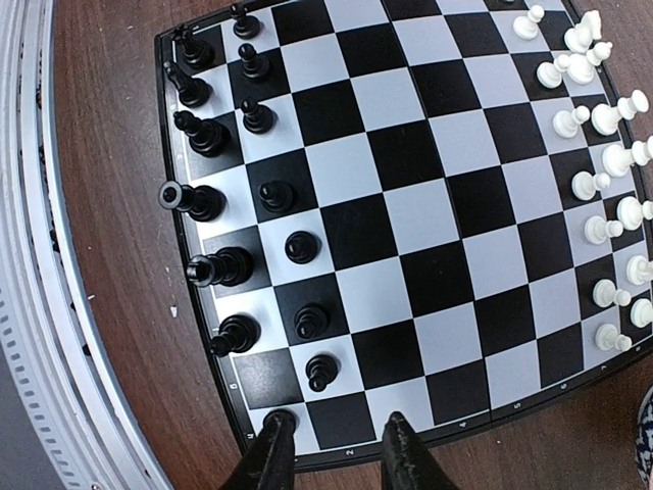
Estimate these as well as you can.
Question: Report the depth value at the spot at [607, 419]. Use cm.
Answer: 16.9 cm

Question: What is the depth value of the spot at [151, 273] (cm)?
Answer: 19.0 cm

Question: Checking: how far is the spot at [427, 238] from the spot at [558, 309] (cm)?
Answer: 8.6 cm

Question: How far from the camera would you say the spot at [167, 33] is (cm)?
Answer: 17.5 cm

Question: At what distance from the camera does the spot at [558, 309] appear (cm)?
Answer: 15.8 cm

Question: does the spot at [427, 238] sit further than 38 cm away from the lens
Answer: no

